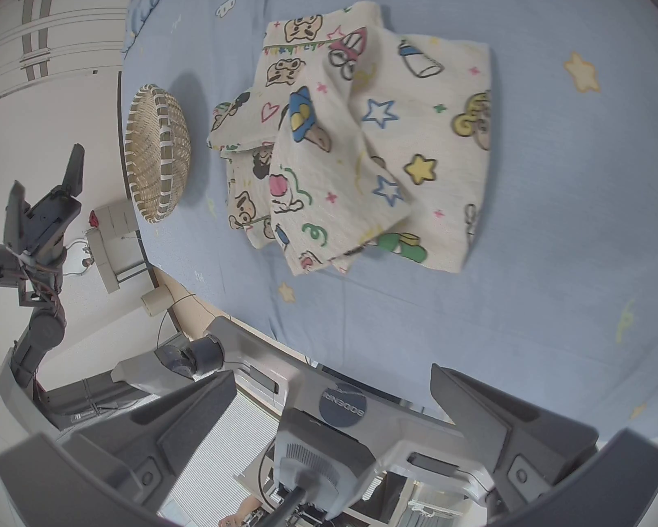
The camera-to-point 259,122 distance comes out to 187 mm.
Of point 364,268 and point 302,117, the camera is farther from point 364,268.
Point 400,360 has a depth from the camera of 258 mm.
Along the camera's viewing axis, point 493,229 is 154 mm out.
